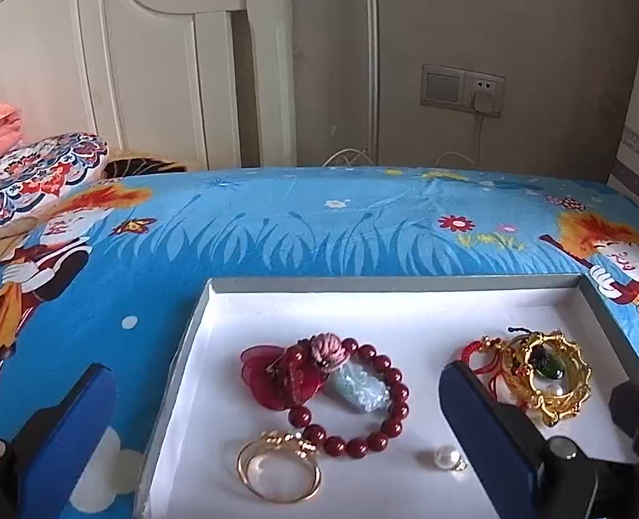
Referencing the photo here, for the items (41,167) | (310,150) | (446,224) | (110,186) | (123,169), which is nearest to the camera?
(446,224)

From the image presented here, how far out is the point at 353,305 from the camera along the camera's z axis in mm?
267

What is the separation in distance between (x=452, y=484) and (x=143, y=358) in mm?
206

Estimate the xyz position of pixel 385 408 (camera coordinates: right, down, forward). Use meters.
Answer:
(0.039, 0.084, 0.211)

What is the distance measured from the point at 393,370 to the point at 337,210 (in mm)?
216

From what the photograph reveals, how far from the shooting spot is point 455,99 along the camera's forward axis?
28.61 inches

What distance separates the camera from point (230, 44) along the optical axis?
2.298ft

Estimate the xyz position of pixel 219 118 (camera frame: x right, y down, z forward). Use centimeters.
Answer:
(-21.3, -30.7, 79.4)

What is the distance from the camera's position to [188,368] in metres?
0.21

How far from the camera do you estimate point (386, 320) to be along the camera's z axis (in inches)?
10.34

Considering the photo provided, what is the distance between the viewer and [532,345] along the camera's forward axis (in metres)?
0.23

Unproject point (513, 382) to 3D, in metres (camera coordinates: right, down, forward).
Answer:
(0.119, 0.074, 0.209)

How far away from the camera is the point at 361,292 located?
26.7 cm

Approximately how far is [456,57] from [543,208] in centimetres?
42.1

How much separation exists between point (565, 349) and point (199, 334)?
0.809ft

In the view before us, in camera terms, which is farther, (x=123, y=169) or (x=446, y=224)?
(x=123, y=169)

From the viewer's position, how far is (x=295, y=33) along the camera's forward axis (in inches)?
27.89

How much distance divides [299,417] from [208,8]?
776mm

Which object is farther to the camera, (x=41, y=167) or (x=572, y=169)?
(x=572, y=169)

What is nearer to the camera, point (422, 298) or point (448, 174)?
point (422, 298)

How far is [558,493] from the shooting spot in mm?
55

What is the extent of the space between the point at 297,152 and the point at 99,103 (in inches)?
20.47

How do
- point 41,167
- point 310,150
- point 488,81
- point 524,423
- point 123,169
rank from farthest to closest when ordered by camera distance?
point 310,150 > point 123,169 > point 488,81 > point 41,167 > point 524,423
